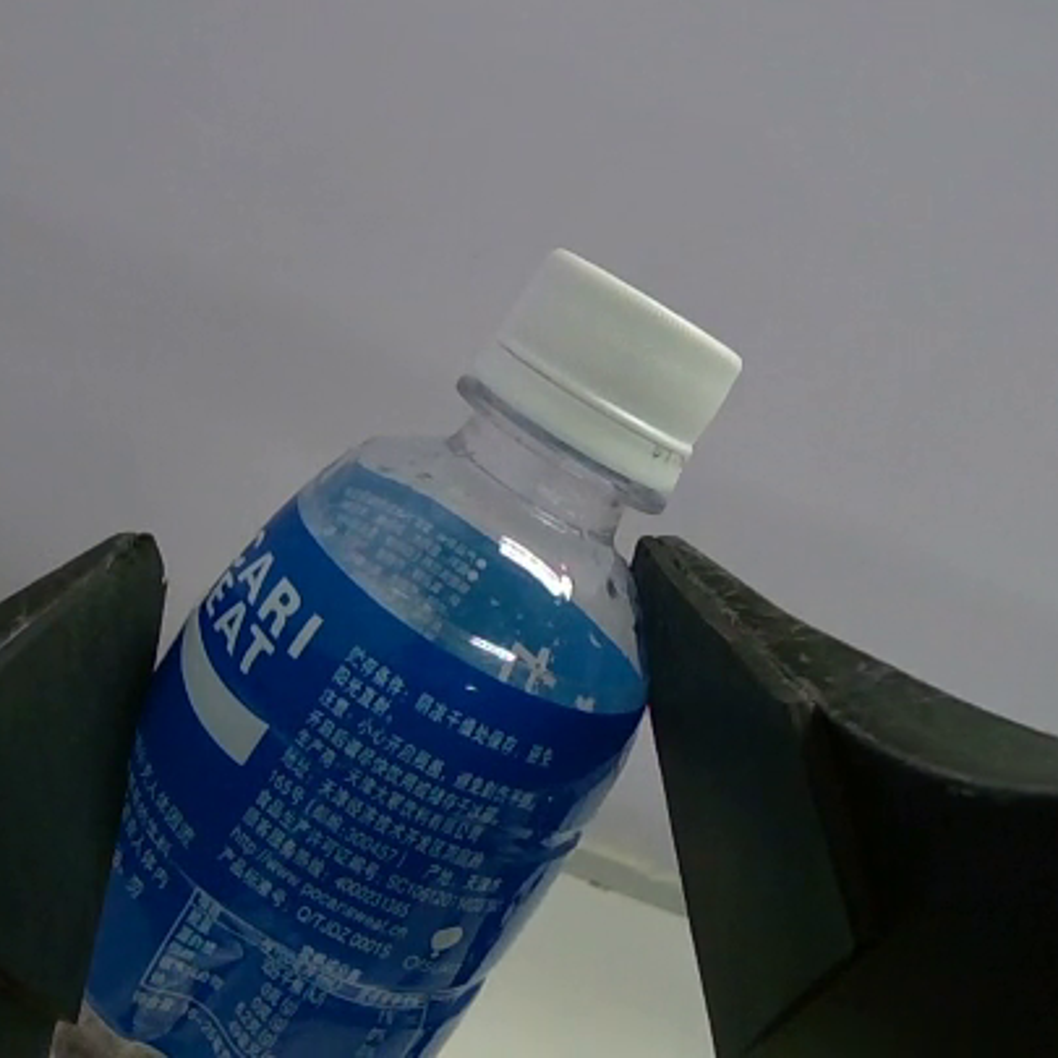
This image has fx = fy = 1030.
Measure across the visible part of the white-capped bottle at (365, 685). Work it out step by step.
True size ≈ 5.6 cm
Edges: (209, 591), (592, 821)
Size in the image = sqrt((592 - 209)^2 + (821 - 591)^2) = 447 px
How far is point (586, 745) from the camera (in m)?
0.12
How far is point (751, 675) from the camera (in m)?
0.10
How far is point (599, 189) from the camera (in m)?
0.49
